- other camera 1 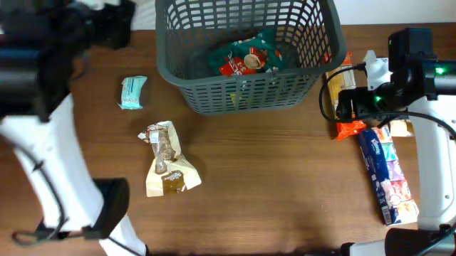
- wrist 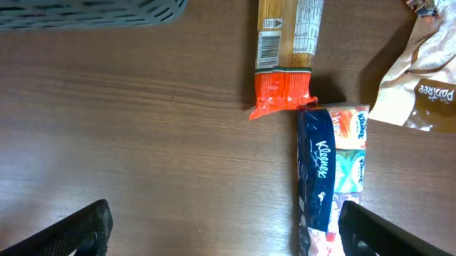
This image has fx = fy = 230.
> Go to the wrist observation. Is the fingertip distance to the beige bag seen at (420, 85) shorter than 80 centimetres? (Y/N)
Y
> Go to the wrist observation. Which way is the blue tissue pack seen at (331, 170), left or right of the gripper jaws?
right
